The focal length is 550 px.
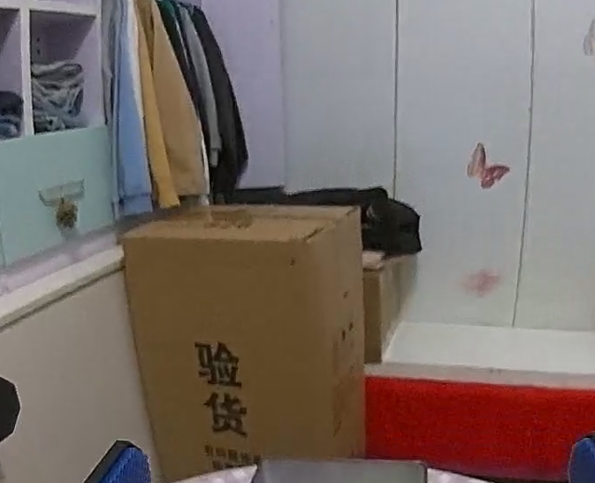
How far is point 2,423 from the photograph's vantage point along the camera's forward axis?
0.435 feet

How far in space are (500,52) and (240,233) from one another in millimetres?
959

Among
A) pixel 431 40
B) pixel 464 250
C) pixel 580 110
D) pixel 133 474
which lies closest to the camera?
pixel 133 474

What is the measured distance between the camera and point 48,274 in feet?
3.61

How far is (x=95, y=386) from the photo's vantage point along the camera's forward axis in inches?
42.93

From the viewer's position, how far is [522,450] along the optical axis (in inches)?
52.12

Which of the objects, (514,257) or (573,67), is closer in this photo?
(573,67)

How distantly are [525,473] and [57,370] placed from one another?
1.24m

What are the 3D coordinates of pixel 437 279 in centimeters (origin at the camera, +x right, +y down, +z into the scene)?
(43.8, 11.5, 168.1)

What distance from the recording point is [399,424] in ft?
4.65

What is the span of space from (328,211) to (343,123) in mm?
527

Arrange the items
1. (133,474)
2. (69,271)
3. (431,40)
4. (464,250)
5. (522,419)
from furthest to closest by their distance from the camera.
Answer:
(464,250) > (431,40) > (522,419) > (69,271) > (133,474)

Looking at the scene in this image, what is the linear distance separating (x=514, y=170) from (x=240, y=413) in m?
1.04

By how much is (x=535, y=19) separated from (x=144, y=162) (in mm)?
1144

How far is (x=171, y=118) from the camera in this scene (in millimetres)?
1321

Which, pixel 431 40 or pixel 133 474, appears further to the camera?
pixel 431 40

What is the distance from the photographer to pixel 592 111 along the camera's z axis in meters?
1.40

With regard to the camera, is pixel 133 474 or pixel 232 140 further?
pixel 232 140

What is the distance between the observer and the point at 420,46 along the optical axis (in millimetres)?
1531

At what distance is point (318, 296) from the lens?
1.03m

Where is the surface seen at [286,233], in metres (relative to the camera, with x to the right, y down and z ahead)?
(-0.022, -0.016, 1.051)

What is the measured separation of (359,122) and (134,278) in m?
0.85

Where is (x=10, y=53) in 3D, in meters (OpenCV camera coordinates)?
(-0.611, -0.407, 0.998)
